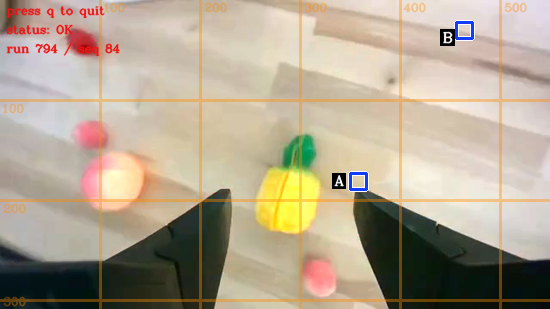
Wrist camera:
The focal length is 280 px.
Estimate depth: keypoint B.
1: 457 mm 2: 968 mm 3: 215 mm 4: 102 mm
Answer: 3
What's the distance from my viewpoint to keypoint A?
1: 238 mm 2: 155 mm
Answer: 1
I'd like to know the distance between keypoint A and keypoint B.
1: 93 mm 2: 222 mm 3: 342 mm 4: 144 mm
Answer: 4
